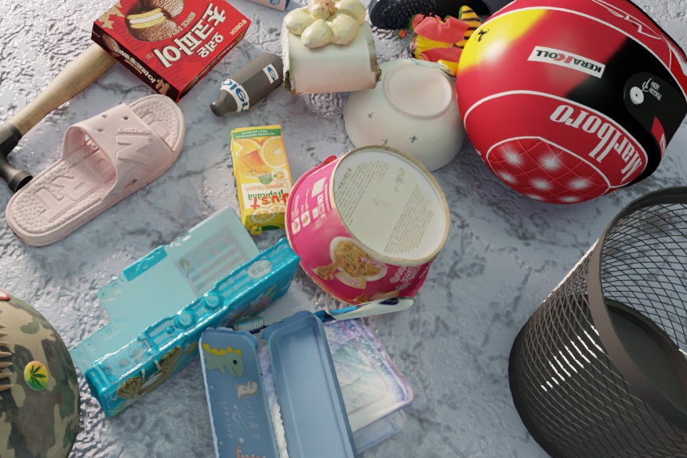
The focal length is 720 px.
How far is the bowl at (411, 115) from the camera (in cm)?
87.5
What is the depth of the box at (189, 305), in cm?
70.9
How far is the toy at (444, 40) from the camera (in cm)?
92.7
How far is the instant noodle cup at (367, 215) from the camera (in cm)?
76.1
